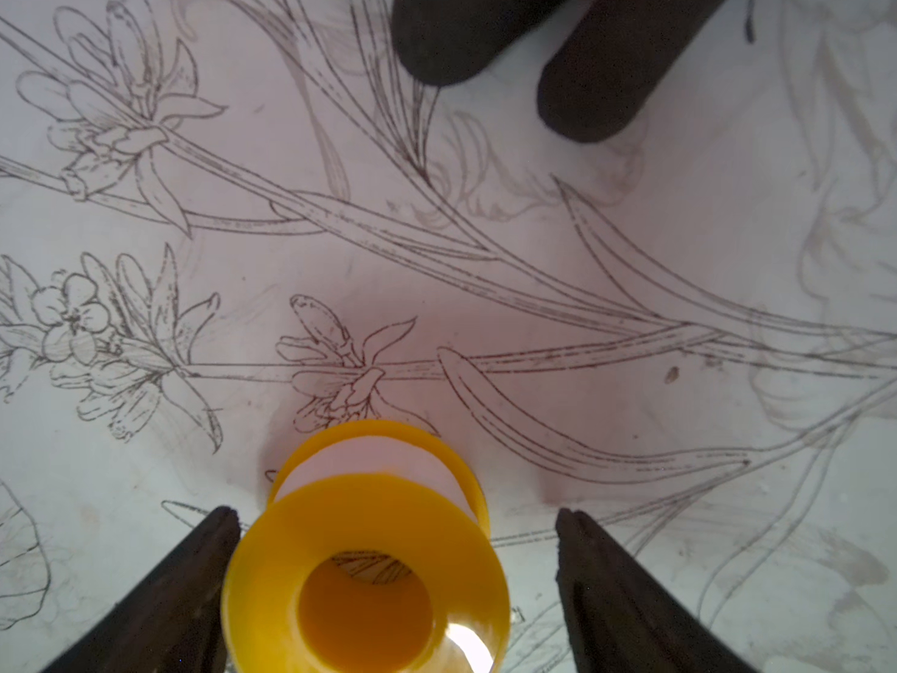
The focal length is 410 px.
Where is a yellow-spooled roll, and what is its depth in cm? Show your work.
Pixel: (374, 488)
Endpoints: (238, 546), (490, 546)
Apparent size = 490 - 238 = 252 px
True size: about 4.8 cm
Distance from the camera = focal length * true size / apparent size = 410 * 4.8 / 252 = 7.8 cm
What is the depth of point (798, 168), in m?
0.09
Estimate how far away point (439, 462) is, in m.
0.10
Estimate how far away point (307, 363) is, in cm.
10.3
